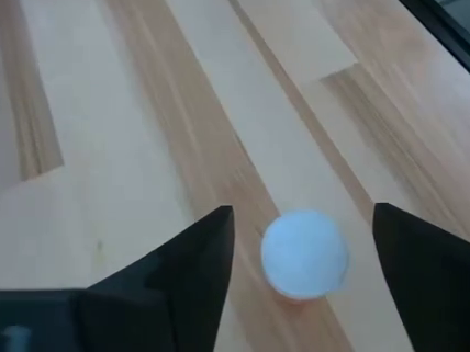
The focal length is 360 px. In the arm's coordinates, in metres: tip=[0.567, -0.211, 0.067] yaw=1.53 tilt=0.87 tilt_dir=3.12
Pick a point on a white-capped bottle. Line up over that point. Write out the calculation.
White-capped bottle: pixel (305, 256)
Spot straight below the gripper: (301, 221)
Error right in the image ≈ 0.000 m
Error up in the image ≈ -0.010 m
Image right, in the arm's axes = (cos(yaw), sin(yaw)) = (cos(1.53), sin(1.53)) = (0.041, 0.999)
Image up, in the arm's axes = (-sin(yaw), cos(yaw)) = (-0.999, 0.041)
Move = error right × image right + error up × image up = 0.000 × (0.041, 0.999) + (-0.010) × (-0.999, 0.041) = (0.010, 0.000) m
New position = tip + move = (0.567, -0.211) + (0.010, 0.000) = (0.577, -0.211) m
Length of the move = √(0.010² + 0.000²) = 0.010 m
Lined up before the move (within 0.02 m)? 0.010 < 0.02, so yes
